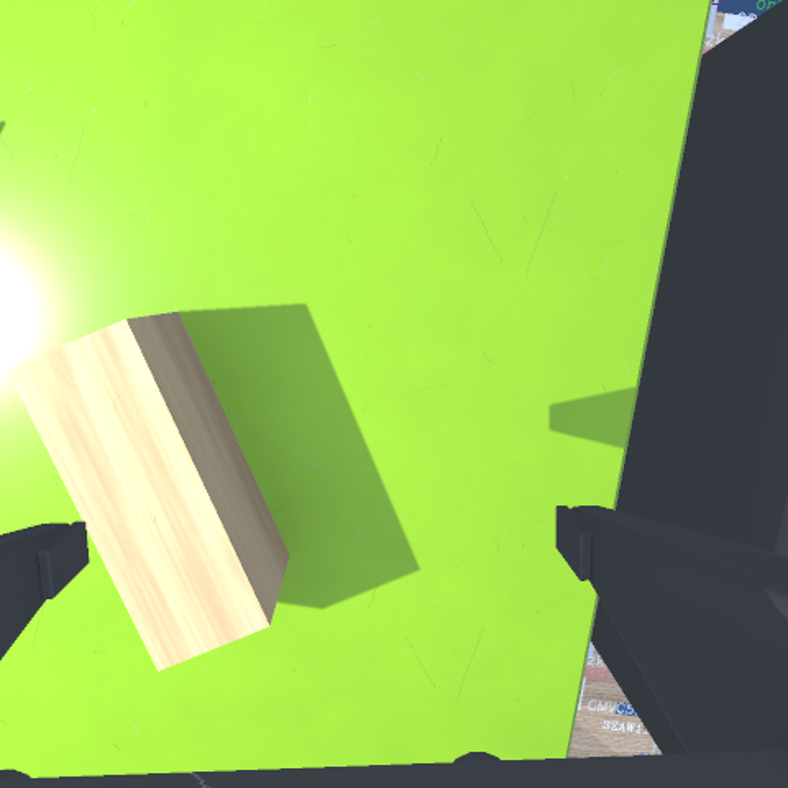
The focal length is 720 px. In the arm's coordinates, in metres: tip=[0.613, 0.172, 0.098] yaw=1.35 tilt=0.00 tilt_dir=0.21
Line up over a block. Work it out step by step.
Block: at (160, 483)
Where the gripper would land: (343, 408)
Offset right in the picture ~ -0.055 m
Offset up in the picture ~ -0.010 m
Picture right, in the arm's axes = (cos(yaw), sin(yaw)) = (cos(1.35), sin(1.35)) = (0.219, 0.976)
Picture up, in the arm's axes = (-sin(yaw), cos(yaw)) = (-0.976, 0.219)
Move = offset right * picture right + offset up * picture up = -0.055 * (0.219, 0.976) + (-0.010) * (-0.976, 0.219) = (-0.002, -0.056) m
Target = tip + move = (0.613, 0.172) + (-0.002, -0.056) = (0.611, 0.116) m
Distance to move = sqrt((-0.002)**2 + (-0.056)**2) = 0.056 m
Lined up before moving (within 0.02 m)? 0.056 >= 0.02, so no
